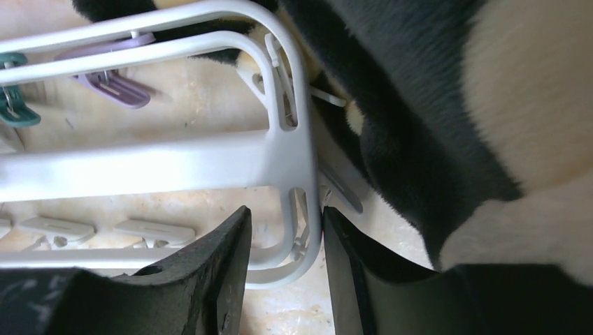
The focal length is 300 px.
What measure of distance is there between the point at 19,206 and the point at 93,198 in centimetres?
7.0

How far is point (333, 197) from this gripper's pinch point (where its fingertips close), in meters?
0.029

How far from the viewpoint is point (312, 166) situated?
0.131 meters

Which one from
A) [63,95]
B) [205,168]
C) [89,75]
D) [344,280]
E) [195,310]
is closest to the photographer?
[195,310]

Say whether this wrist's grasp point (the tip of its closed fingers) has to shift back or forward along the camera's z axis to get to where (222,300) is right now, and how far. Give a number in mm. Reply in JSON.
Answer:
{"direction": "back", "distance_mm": 66}

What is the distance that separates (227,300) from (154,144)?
8.6 centimetres

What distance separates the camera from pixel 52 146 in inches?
7.83

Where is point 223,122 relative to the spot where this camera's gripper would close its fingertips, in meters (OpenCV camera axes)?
(-0.036, -0.046, 0.018)

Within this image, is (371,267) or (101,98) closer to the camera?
(371,267)

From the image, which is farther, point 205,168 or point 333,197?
point 333,197

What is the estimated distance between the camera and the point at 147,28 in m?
0.129

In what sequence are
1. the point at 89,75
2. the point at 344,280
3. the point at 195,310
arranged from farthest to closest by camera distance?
the point at 89,75 → the point at 344,280 → the point at 195,310

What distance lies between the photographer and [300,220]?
14.8cm

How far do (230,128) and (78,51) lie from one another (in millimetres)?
77

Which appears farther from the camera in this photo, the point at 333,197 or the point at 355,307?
the point at 333,197

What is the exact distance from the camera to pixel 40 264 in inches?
6.72

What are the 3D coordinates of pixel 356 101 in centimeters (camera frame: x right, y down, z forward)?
(1.9, -2.2, 9.7)

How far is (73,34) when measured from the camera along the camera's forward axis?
132 millimetres

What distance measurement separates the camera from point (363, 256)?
0.272 ft

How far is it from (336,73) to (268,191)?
9.3 cm

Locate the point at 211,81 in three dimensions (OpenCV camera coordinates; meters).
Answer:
(-0.046, -0.047, 0.161)

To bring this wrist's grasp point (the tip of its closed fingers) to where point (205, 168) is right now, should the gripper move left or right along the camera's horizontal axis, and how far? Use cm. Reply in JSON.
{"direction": "left", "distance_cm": 3.8}

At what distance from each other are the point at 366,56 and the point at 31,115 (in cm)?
18.9

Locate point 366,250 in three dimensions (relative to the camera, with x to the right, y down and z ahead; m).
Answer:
(0.020, 0.024, 0.089)

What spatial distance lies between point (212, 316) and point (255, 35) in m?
0.113

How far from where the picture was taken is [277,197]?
17.3 centimetres

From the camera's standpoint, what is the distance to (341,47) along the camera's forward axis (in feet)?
0.294
